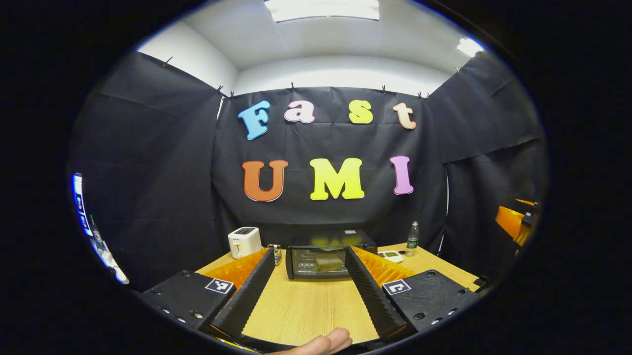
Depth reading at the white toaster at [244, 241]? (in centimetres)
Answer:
63 cm
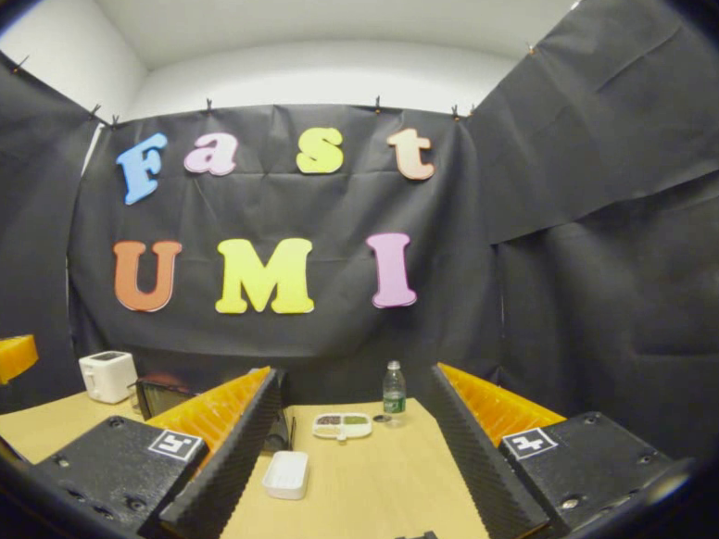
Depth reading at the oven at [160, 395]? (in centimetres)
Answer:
51 cm
